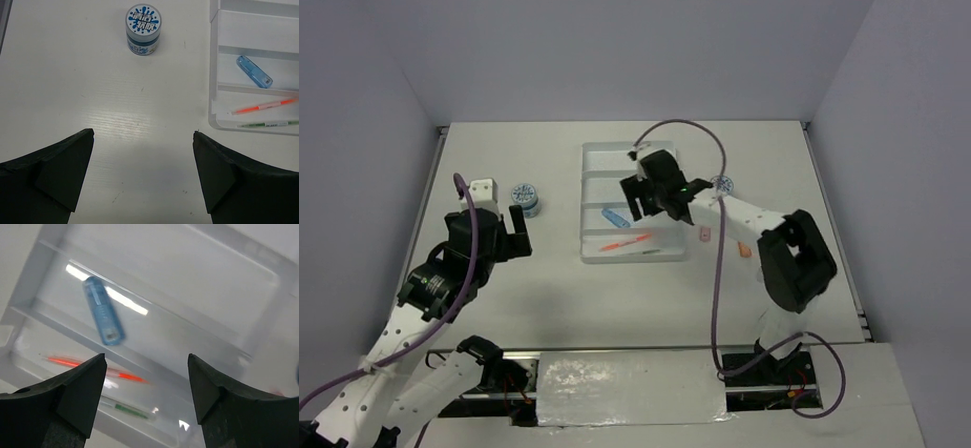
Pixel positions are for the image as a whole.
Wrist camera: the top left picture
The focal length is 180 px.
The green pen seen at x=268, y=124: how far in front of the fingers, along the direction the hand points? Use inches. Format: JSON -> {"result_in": 5.3}
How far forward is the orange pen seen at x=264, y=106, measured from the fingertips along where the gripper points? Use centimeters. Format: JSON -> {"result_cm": 16.3}
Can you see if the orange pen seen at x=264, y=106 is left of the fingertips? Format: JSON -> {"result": false}
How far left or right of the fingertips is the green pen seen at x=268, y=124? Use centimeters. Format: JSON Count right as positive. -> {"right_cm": 24.4}
